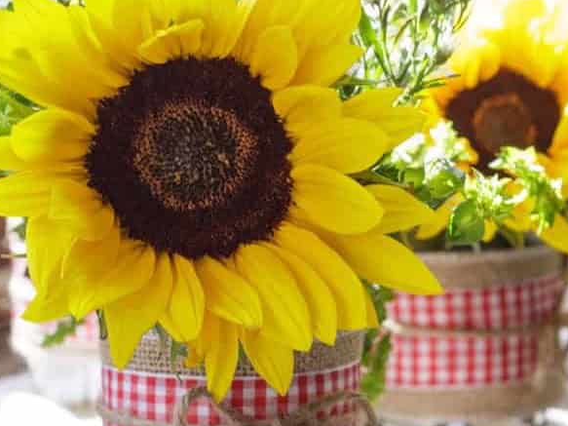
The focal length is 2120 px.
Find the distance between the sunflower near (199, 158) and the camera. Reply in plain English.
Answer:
Roughly 25.3 in from the viewpoint.
